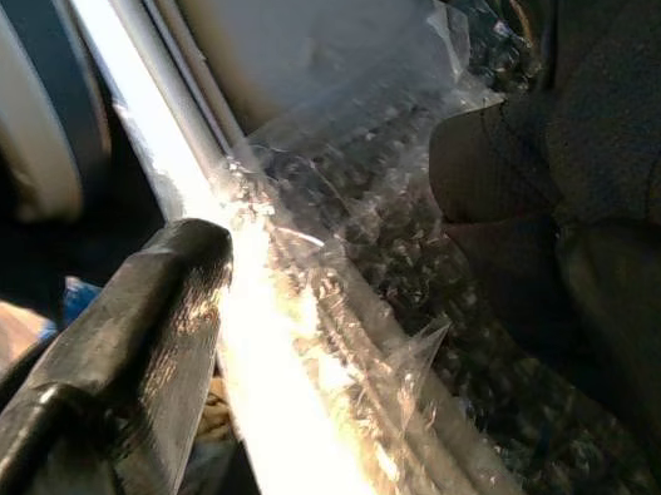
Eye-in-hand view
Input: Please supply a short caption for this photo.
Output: Shiny long object beside clear plastic wrapping
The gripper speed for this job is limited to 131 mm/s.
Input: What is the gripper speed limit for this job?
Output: 131 mm/s
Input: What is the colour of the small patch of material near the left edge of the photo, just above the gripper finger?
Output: The small patch is blue.
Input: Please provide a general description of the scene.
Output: A long, pale, shiny object runs diagonally through the view, and clear plastic wrapping with a bubbled texture lies against it. Strong light makes part of the object appear almost white. A gripper finger reaches in from the lower left, and a soft-looking form occupies the right side.
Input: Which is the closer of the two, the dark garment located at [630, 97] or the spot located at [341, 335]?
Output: The dark garment sits closer.
